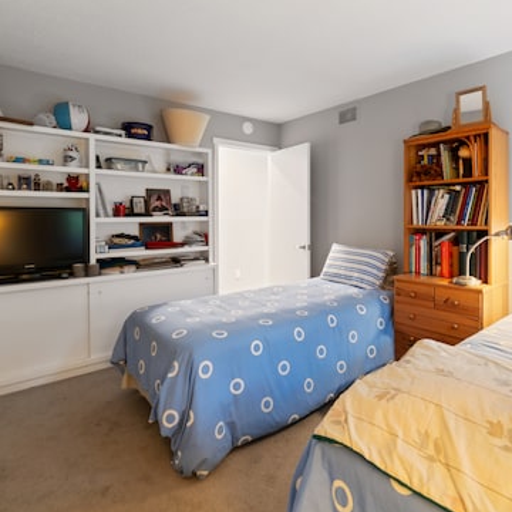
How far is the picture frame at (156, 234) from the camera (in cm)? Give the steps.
Edges: (139, 233), (173, 233)
Real size: about 34.6 cm
Apparent size = 173 - 139 = 34 px
Focal length: about 360 px
Depth = focal length * real size / apparent size = 360 * 34.6 / 34 = 366.4 cm
